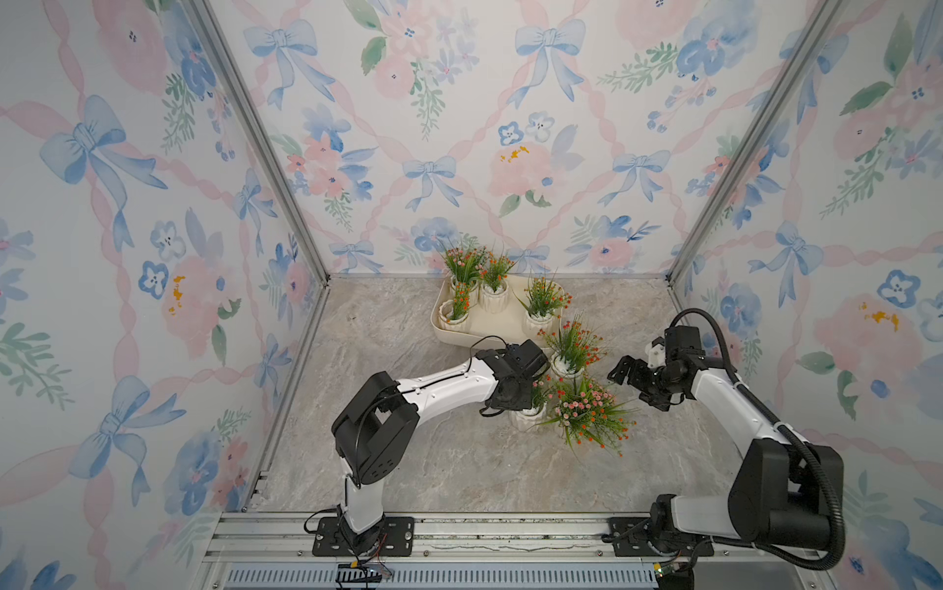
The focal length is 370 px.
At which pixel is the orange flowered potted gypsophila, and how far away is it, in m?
(457, 309), 1.029 m
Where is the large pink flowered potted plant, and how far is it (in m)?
(588, 412), 0.763 m
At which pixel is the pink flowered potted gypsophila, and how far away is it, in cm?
(463, 265), 104.2 cm
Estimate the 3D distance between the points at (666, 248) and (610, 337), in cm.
38.0
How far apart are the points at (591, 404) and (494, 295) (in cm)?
44.3
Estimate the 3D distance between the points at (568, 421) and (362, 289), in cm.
77.8
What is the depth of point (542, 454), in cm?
87.1
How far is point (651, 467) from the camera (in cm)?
85.2
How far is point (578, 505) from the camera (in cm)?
80.1
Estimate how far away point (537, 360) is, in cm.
71.6
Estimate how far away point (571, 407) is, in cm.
77.4
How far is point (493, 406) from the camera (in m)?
0.802
